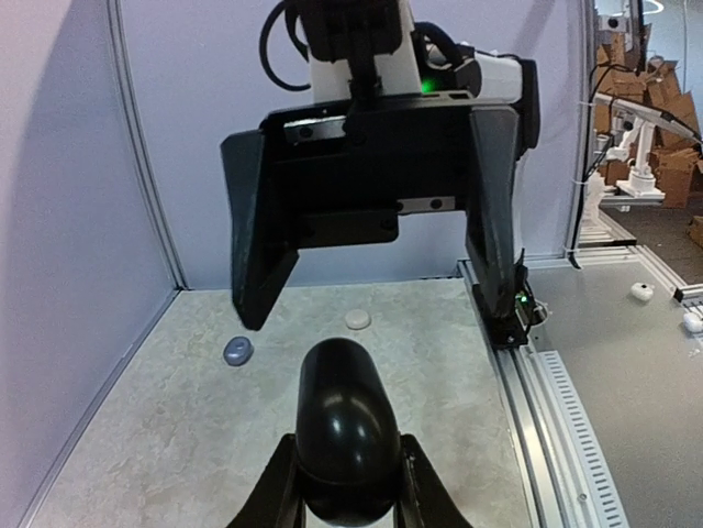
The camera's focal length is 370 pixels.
Input: Please determine how far apart the spot at (495,17) and the black case at (348,429) are. Give it in inches. Just the number.
Output: 31.3
Input: From the camera's point of view, is the spot at (452,33) or the black case at (348,429) farther away?
Output: spot at (452,33)
Input: Need depth of the spot at (104,512) from the camera. Give it in inches. Just the number.
Output: 14.7
Input: How far are the spot at (357,391) and the spot at (227,413) from each other (inches)? Just the number.
Output: 21.4
Input: Is the spot at (595,316) in excess of 50 inches from the lens? Reply YES or NO.
Output: NO
Input: Check whether the distance from the camera to the spot at (358,486) is below 1.8 inches. Reply YES or NO.
Output: NO
